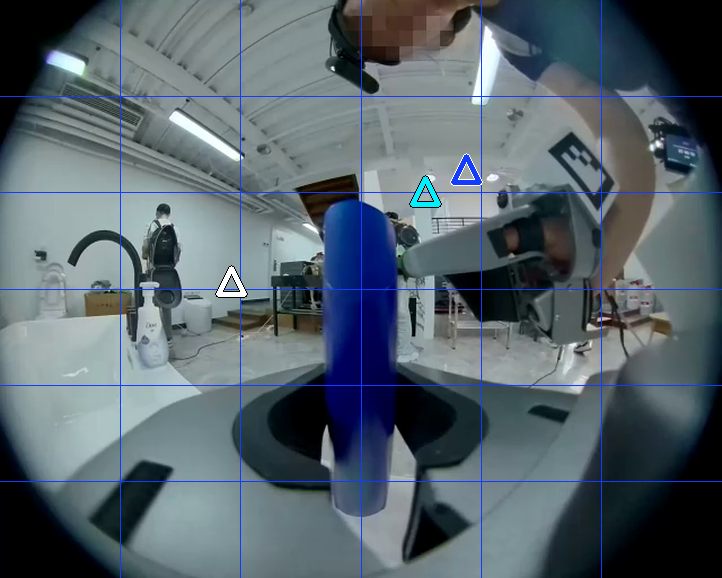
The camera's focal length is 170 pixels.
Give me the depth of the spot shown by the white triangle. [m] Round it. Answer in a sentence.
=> I'd say 2.9 m.
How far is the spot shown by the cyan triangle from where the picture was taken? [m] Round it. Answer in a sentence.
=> I'd estimate 2.1 m.
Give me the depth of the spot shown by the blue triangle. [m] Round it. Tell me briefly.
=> About 4.7 m from the camera.
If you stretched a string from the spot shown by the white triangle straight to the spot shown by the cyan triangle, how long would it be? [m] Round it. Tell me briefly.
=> Roughly 3.7 m.
